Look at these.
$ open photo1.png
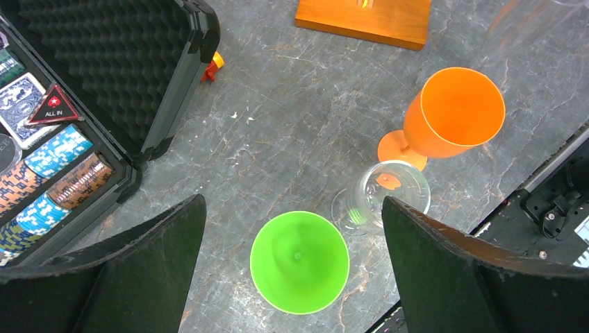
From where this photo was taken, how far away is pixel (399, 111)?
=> approx. 463mm
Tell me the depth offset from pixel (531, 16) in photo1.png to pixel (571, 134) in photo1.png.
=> approx. 170mm
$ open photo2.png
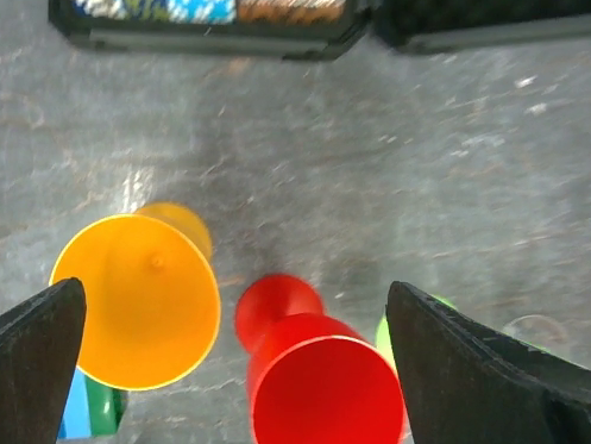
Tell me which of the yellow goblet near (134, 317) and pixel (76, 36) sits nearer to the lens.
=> the yellow goblet near (134, 317)
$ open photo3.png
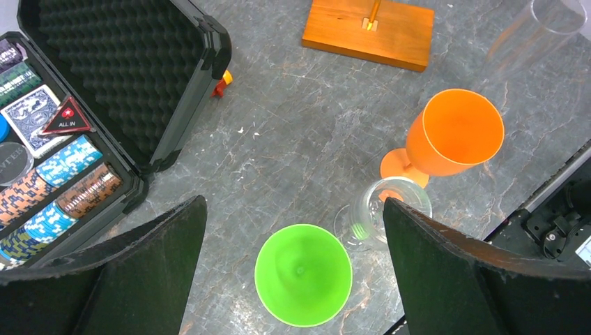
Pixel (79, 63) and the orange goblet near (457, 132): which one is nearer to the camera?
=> the orange goblet near (457, 132)
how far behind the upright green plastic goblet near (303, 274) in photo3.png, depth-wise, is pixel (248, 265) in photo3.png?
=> approx. 59mm
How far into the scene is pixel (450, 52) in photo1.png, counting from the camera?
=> approx. 491mm
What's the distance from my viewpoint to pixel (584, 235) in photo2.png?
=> approx. 456mm
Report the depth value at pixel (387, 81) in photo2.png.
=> approx. 413mm
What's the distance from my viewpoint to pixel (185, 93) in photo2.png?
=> approx. 387mm
